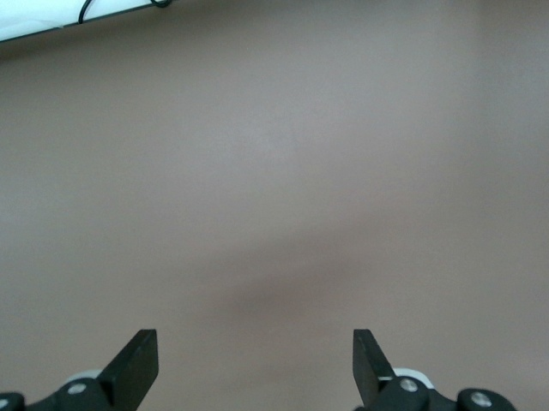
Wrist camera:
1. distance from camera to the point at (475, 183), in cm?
I'd estimate 60.6 cm.
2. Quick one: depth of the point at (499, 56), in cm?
Close to 59.0 cm.
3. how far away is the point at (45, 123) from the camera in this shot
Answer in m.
Maybe 0.586 m.
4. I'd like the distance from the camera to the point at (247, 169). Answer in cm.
Around 59.8 cm.
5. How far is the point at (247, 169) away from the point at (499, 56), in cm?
I get 49.5 cm.
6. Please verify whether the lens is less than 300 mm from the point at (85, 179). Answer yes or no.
no
